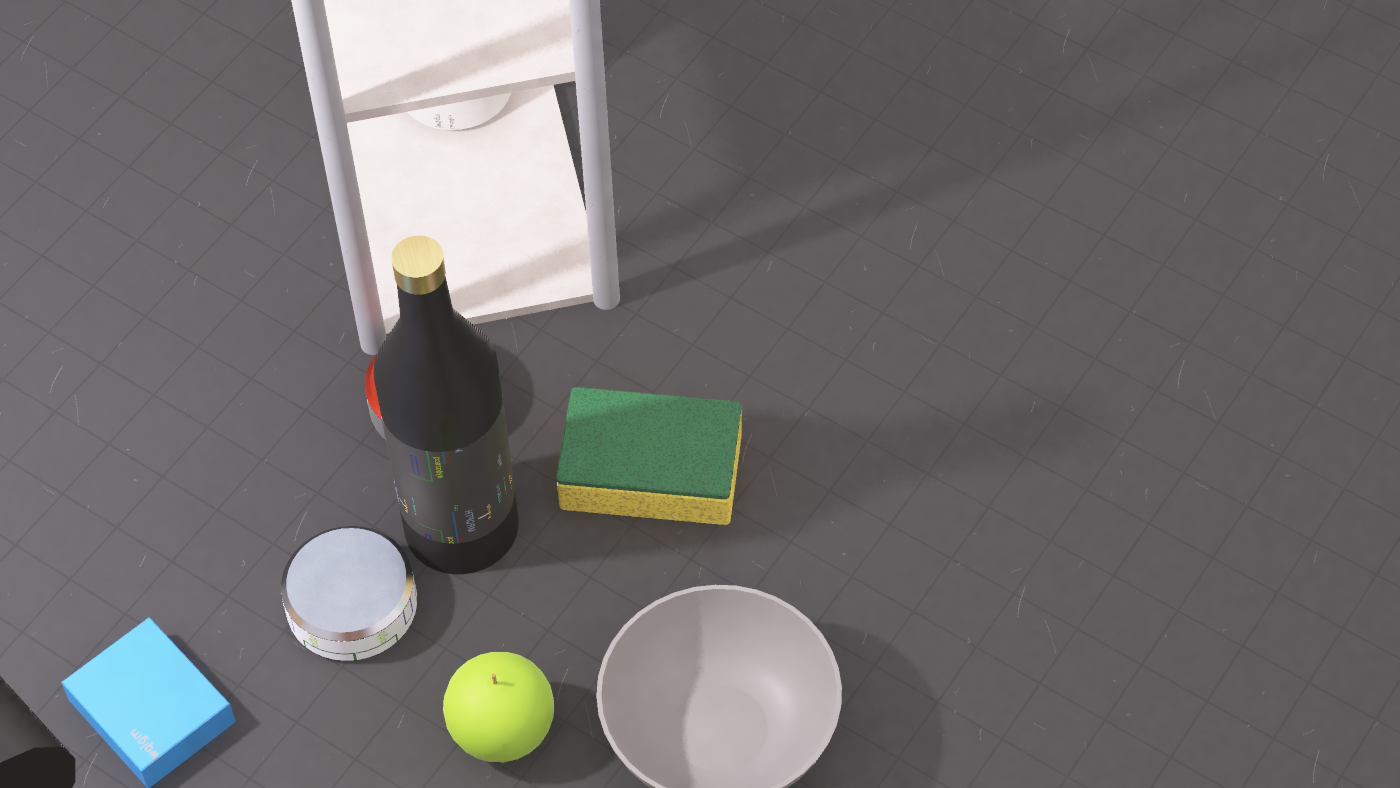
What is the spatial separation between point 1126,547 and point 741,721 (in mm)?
284

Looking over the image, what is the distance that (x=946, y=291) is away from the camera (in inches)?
80.11

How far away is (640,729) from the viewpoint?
1837mm

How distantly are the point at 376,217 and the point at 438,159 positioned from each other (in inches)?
2.59

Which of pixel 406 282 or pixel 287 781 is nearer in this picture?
pixel 406 282

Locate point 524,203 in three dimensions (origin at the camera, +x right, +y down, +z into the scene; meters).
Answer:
(-0.124, -0.135, 2.072)

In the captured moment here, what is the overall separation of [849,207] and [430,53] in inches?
14.70

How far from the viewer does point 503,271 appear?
6.691ft

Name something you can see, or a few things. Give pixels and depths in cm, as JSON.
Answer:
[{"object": "sponge", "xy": [649, 455], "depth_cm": 191.8}, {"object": "bottle", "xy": [444, 422], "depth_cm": 176.4}]

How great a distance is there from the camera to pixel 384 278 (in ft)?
6.686

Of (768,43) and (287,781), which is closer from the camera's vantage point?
(287,781)

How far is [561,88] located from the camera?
214.1 centimetres

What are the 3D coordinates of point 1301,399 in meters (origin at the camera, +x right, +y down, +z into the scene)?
(0.407, 0.004, 1.981)

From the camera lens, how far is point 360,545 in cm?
188.9

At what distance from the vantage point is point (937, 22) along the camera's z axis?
2169mm

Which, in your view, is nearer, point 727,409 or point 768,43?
point 727,409

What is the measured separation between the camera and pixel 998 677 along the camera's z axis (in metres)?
1.868

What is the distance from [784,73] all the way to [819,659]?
0.510 meters
